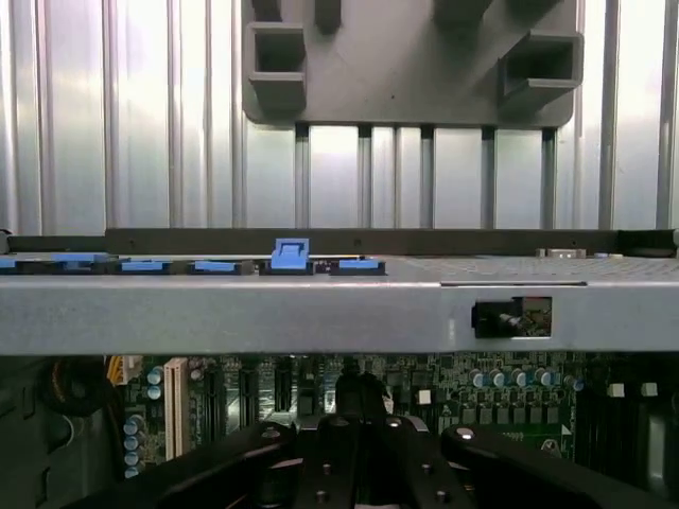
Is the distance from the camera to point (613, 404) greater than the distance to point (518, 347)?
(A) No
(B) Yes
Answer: (B) Yes
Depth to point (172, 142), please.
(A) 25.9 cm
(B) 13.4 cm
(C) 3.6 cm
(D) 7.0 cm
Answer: (A) 25.9 cm
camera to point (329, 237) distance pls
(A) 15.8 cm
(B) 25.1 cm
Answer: (B) 25.1 cm
